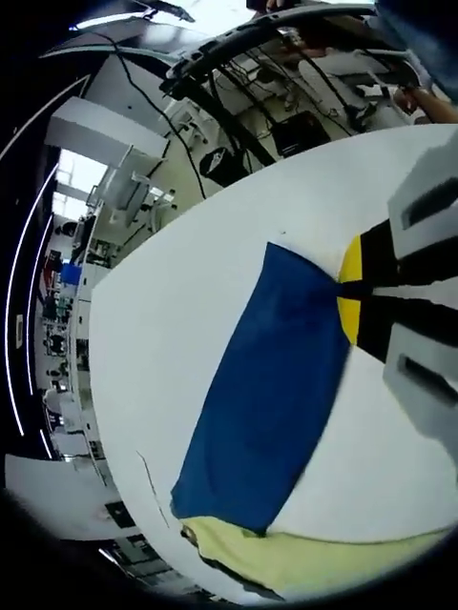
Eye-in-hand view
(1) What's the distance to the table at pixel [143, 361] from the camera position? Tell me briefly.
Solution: Approximately 286 millimeters.
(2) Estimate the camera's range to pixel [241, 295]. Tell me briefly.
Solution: Somewhere near 179 millimeters.
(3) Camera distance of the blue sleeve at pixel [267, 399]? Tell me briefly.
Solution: About 141 millimeters from the camera.
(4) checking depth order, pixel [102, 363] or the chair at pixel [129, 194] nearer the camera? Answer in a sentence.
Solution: That's pixel [102, 363].
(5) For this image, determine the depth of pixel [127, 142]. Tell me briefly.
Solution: Close to 2246 millimeters.
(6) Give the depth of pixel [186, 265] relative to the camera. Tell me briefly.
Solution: 244 millimeters, roughly.
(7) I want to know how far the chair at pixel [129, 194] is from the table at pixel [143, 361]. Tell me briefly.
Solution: Somewhere around 2275 millimeters.
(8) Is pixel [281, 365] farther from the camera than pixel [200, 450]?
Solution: no
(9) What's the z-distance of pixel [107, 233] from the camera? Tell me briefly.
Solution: About 2394 millimeters.
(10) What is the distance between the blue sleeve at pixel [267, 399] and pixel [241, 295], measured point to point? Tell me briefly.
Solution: 92 millimeters or so.
